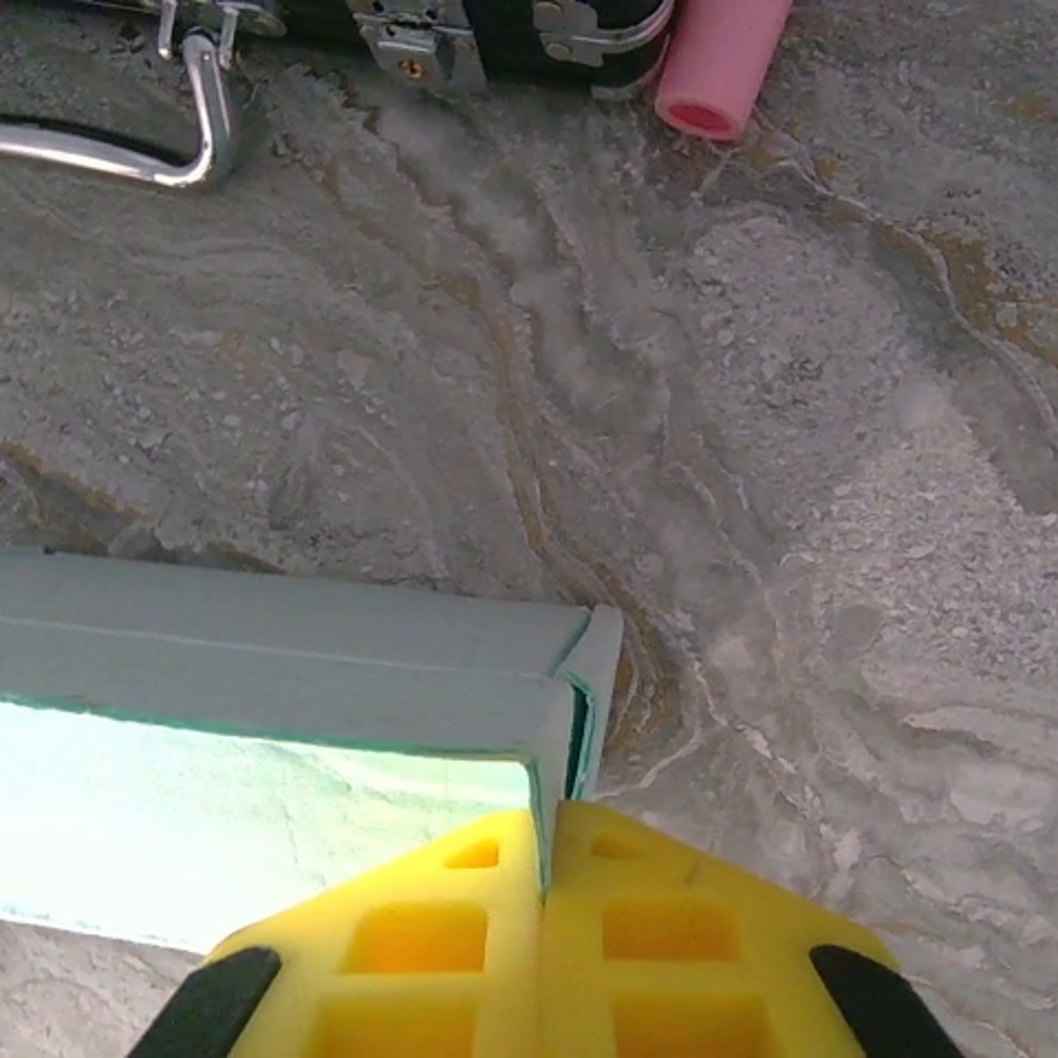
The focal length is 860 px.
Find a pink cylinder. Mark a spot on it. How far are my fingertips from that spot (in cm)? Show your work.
Where the fingertips would meet: pixel (543, 855), depth ≈ 9.3 cm
Pink cylinder: pixel (719, 54), depth ≈ 18.8 cm
Ahead = object depth − fingertip depth = 18.8 − 9.3 = 9.5 cm
Right of the fingertips ≈ 4.0 cm
Down from the fingertips ≈ -14.0 cm
Distance = √(ahead² + right² + down²) = √(9.5² + 4.0² + (-14.0)²) = 17.4 cm
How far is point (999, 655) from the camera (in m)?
0.198
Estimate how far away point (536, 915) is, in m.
0.068
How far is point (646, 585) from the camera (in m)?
0.208
